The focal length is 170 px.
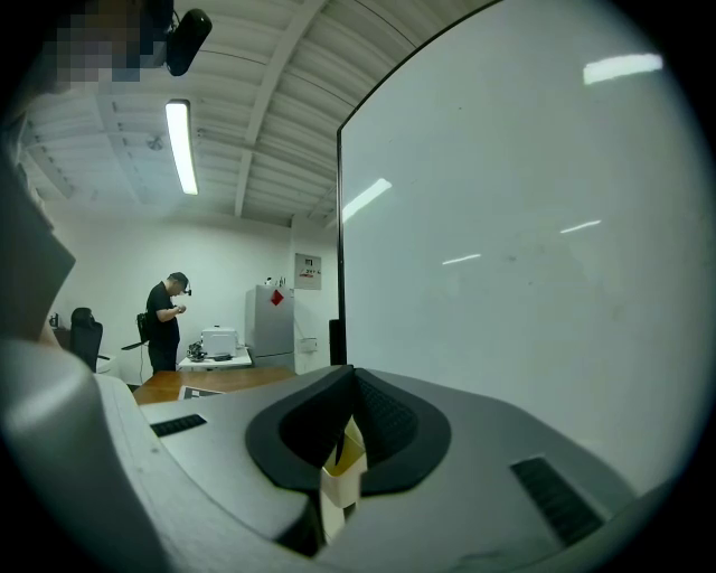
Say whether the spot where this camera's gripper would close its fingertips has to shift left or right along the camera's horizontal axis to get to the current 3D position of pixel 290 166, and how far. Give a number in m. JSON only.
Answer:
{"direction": "left", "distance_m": 0.742}

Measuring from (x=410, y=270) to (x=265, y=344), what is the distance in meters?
2.016

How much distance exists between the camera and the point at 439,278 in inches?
7.10

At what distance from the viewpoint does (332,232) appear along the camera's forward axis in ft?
9.828

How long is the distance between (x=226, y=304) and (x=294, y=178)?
1904 millimetres

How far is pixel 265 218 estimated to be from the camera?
2.471 metres

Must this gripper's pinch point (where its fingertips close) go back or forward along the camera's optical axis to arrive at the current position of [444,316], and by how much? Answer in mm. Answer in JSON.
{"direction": "forward", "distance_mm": 65}

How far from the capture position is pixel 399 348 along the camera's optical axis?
8.50 inches

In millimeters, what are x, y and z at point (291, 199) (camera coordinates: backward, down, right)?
(-2298, -1267, -941)

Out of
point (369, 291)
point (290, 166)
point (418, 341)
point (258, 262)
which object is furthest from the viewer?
point (258, 262)

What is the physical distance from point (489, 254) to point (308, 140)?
1.969 m

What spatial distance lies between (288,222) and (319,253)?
77.7cm

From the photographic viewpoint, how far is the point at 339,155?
39.8cm

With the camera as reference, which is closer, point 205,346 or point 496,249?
point 496,249

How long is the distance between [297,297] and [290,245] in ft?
2.795

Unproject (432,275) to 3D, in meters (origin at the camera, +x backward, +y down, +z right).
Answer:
(-0.187, -0.010, 0.091)

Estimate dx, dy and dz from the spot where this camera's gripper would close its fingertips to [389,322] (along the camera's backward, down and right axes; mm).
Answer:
(-127, 1, 57)

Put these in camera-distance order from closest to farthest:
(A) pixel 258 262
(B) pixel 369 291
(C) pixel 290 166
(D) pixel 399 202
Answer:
(D) pixel 399 202
(B) pixel 369 291
(C) pixel 290 166
(A) pixel 258 262

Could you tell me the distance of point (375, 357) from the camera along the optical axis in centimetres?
25.0

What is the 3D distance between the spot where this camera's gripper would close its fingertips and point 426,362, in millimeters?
127

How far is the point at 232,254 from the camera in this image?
2.104m

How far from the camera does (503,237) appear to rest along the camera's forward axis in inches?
4.96

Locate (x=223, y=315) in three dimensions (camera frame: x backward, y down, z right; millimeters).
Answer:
(-1939, 411, -1768)

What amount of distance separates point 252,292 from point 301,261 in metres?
0.936

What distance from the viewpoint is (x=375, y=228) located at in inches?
10.58

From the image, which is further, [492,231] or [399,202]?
[399,202]

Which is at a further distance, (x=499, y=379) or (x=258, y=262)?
(x=258, y=262)
